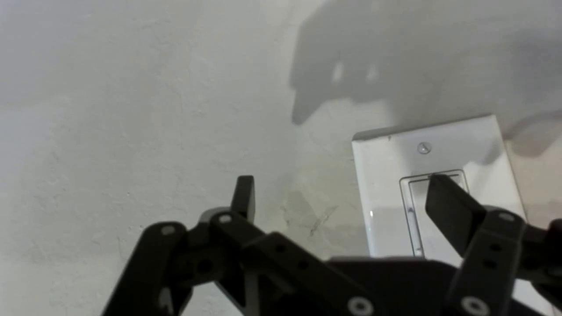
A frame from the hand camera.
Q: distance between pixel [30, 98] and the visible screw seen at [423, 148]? 0.341m
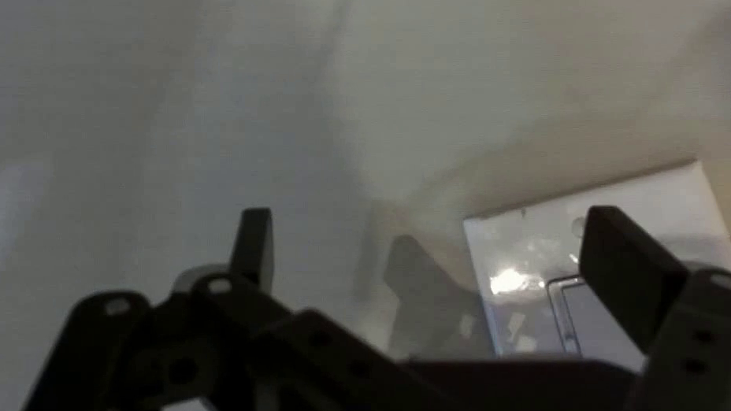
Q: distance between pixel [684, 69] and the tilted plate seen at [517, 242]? 0.078m
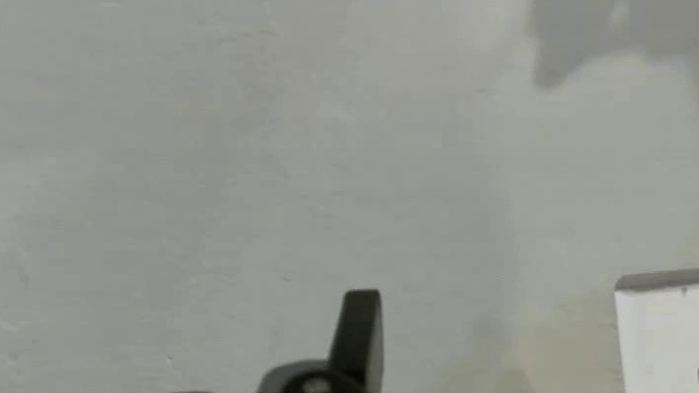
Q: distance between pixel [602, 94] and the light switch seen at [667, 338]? 0.093m
